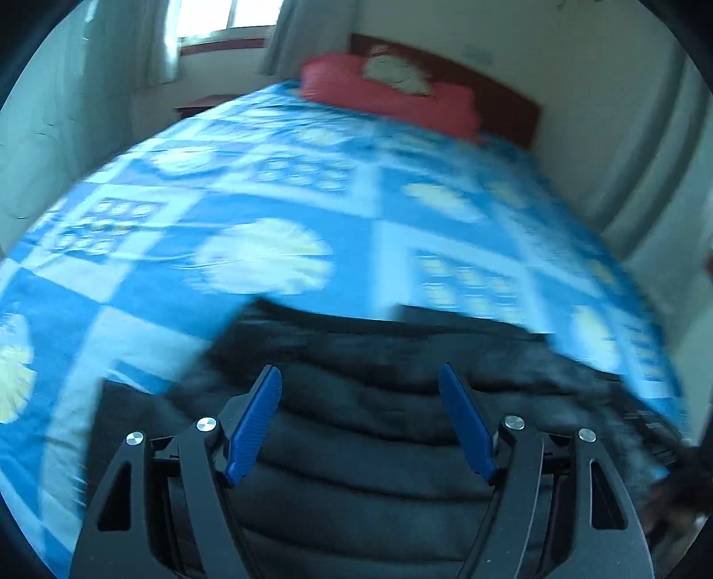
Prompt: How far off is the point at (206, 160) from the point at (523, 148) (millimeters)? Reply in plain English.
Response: Between the point at (523, 148) and the point at (206, 160), the distance is 1596 millimetres.

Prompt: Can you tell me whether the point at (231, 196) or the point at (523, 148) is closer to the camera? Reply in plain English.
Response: Of the point at (231, 196) and the point at (523, 148), the shallower in depth is the point at (231, 196).

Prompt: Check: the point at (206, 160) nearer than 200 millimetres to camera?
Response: No

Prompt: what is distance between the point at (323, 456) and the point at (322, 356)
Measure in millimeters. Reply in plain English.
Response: The straight-line distance between the point at (323, 456) and the point at (322, 356) is 67 millimetres.

